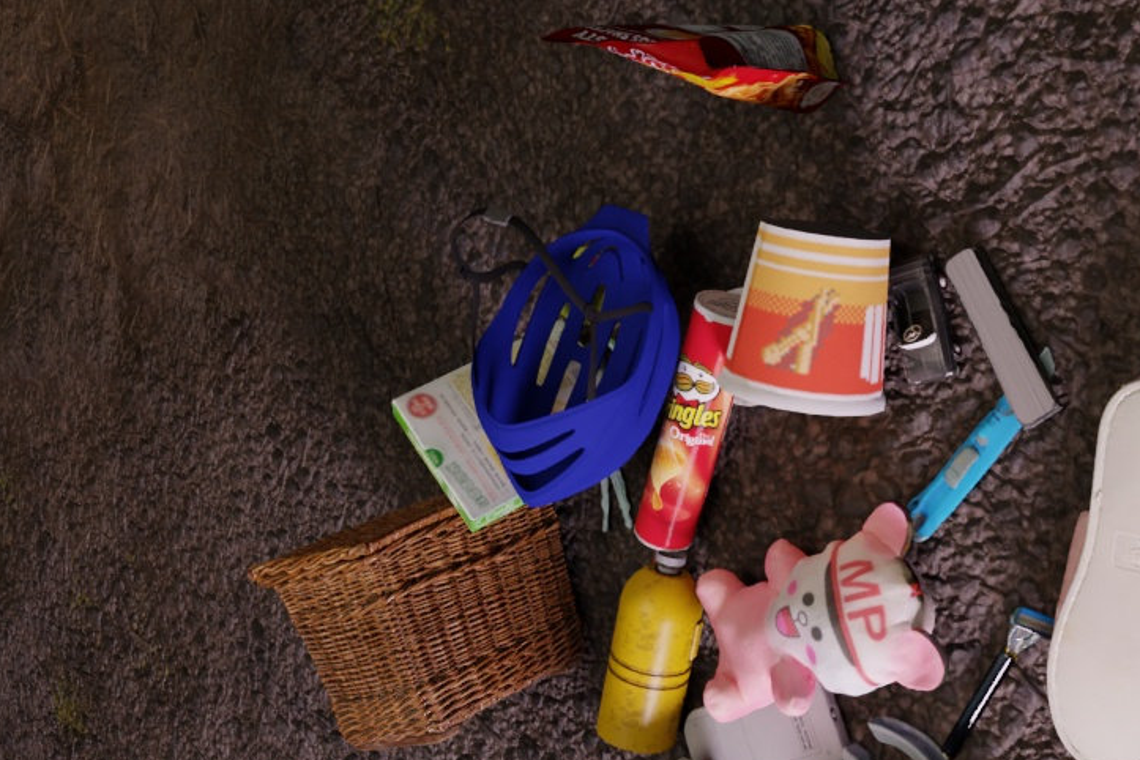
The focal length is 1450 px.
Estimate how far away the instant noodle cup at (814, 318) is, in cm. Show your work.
Edges: (803, 228), (803, 414)
Actual size ≈ 13.4 cm
Size in pixels = 414 − 228 = 186 px
Distance from the camera = focal length × actual size ÷ size in pixels = 1450 × 13.4 ÷ 186 = 104.5 cm
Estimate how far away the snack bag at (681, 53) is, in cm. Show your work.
Edges: (544, 39), (830, 43)
Actual size ≈ 20.5 cm
Size in pixels = √((830 − 544)² + (43 − 39)²) = 286 px
Distance from the camera = focal length × actual size ÷ size in pixels = 1450 × 20.5 ÷ 286 = 103.9 cm
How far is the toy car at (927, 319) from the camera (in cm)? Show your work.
Edges: (907, 260), (933, 382)
Actual size ≈ 9.0 cm
Size in pixels = √((933 − 907)² + (382 − 260)²) = 125 px
Distance from the camera = focal length × actual size ÷ size in pixels = 1450 × 9.0 ÷ 125 = 104.4 cm
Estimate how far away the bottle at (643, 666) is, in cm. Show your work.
Edges: (675, 553), (635, 754)
Actual size ≈ 17.1 cm
Size in pixels = √((675 − 635)² + (754 − 553)²) = 205 px
Distance from the camera = focal length × actual size ÷ size in pixels = 1450 × 17.1 ÷ 205 = 121.0 cm
